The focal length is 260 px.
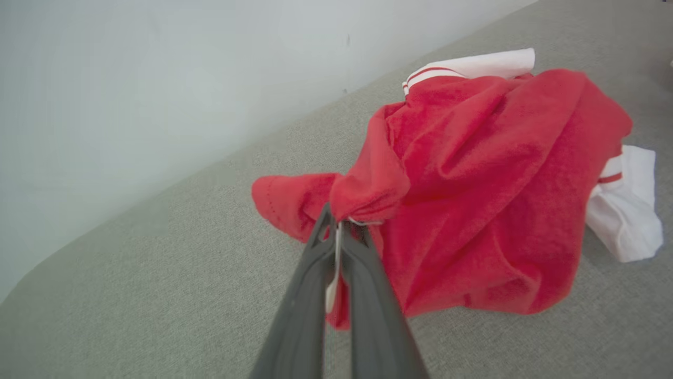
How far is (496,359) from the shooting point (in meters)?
0.14

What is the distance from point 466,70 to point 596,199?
5.47 inches

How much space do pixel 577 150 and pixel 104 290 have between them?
15.25 inches

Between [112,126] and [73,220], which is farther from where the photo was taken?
[73,220]

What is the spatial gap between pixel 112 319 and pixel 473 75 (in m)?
0.39

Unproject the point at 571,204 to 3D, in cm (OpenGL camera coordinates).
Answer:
(11.7, -1.1, -12.1)

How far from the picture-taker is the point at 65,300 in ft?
0.82

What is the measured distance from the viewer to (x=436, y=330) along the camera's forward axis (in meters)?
0.16

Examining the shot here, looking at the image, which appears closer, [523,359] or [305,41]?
[523,359]

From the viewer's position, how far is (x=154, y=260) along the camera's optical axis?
0.25 meters

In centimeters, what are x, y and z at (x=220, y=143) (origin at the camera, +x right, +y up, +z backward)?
(-21.3, 7.3, -47.8)

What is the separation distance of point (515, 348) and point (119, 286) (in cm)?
32.8

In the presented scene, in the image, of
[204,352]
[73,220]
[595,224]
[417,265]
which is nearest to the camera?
[417,265]

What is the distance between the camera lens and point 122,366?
0.624 ft

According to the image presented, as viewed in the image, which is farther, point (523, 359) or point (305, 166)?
point (305, 166)

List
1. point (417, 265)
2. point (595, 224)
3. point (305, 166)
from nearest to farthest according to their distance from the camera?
point (417, 265)
point (595, 224)
point (305, 166)

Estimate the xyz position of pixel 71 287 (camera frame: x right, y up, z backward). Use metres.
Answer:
(-0.283, -0.113, -0.261)

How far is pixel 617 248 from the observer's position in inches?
5.52

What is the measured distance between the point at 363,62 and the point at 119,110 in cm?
41.6

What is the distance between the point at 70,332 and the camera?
22.3 centimetres

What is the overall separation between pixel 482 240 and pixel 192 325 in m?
0.21

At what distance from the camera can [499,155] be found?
5.08 inches

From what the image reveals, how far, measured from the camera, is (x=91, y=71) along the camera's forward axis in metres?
0.33
